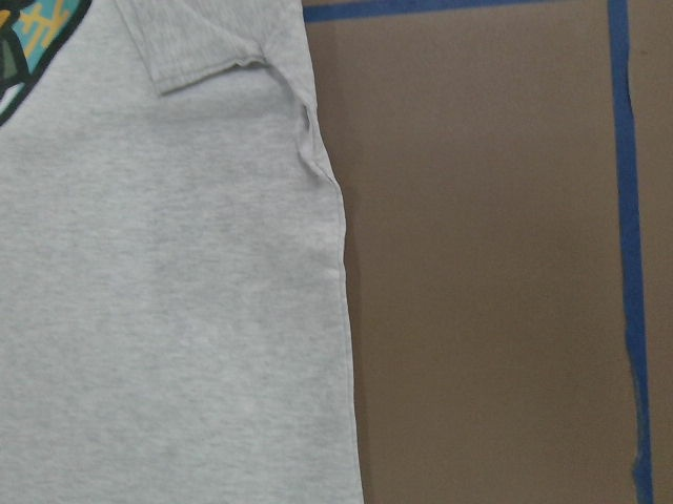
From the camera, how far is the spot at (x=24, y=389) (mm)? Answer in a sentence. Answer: Relative to the camera, the spot at (x=24, y=389) sits at a depth of 279 mm.
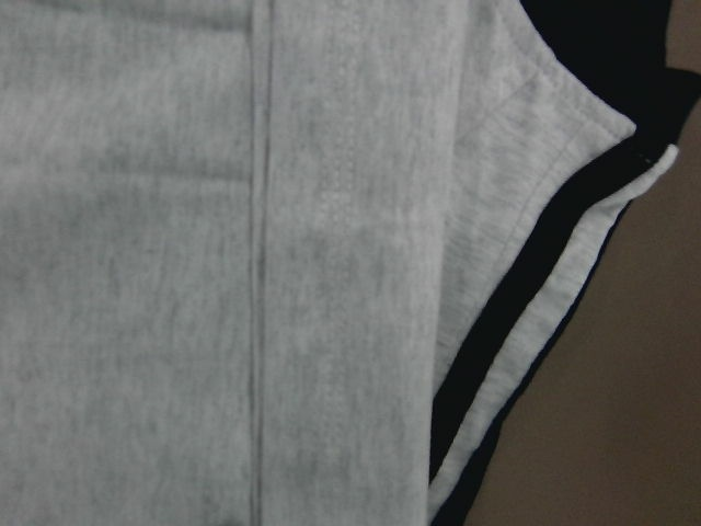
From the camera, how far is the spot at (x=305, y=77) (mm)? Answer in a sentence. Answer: Relative to the camera, the spot at (x=305, y=77) sits at a depth of 129 mm.
